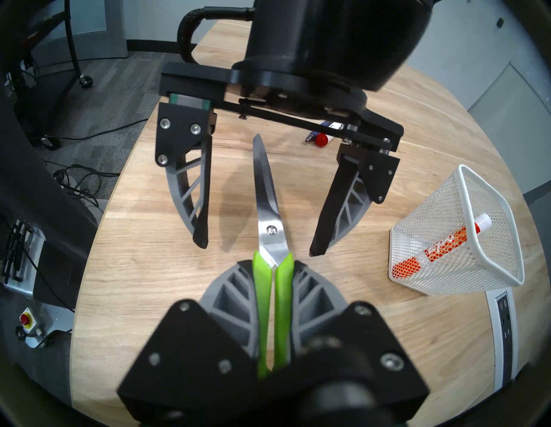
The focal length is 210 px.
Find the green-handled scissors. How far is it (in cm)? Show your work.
Location: (272, 255)
Endpoints: (253, 255), (291, 254)
Size in the image = √((291 − 253)² + (255 − 254)²) = 38 px
True size ≈ 2.2 cm
Distance = focal length × true size ÷ size in the image = 210 × 2.2 ÷ 38 = 12.2 cm
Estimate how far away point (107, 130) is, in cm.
107.0
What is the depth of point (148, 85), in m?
1.328
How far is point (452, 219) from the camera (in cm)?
15.0
